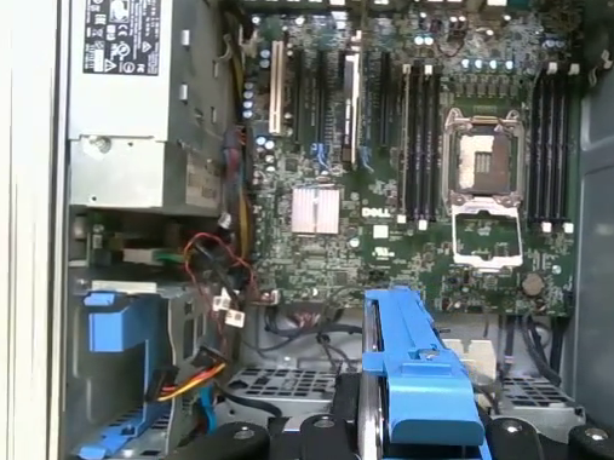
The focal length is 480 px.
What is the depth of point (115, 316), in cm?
32.2
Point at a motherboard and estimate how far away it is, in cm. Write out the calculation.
Pixel: (412, 133)
Opposite edges: (249, 147), (576, 155)
Apparent span = √((576 − 249)² + (155 − 147)²) = 327 px
Physical span ≈ 31.4 cm
Distance from the camera = focal length × physical span ÷ apparent span = 480 × 31.4 ÷ 327 = 46.1 cm
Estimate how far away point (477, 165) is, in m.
0.46
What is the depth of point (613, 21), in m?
0.39
